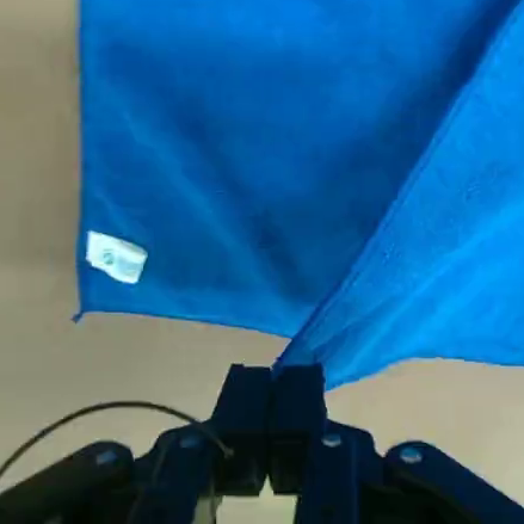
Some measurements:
**Question:** What's the z-distance of the tag from the camera?
a. 1.7 in
b. 5.7 in
c. 10.4 in
d. 3.1 in
**Answer:** c

**Question:** Can you estimate how wide the tag actually is?
a. 1.3 in
b. 0.7 in
c. 2.4 in
d. 0.4 in
**Answer:** a

**Question:** How far do you reckon the towel at pixel (314, 129) is from the tag at pixel (115, 258)?
a. 2.8 in
b. 5.3 in
**Answer:** b

